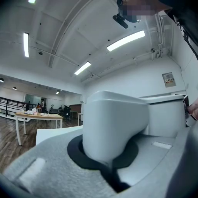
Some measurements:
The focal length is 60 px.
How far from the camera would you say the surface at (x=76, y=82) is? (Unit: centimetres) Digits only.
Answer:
388.6
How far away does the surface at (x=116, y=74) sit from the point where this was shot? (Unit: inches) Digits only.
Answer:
106.7
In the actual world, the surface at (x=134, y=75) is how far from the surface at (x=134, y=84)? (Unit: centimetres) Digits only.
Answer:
39.8
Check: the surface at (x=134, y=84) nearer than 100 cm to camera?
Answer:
no
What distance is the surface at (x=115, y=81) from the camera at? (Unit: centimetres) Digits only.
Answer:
269.9
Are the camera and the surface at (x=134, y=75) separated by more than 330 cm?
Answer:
no
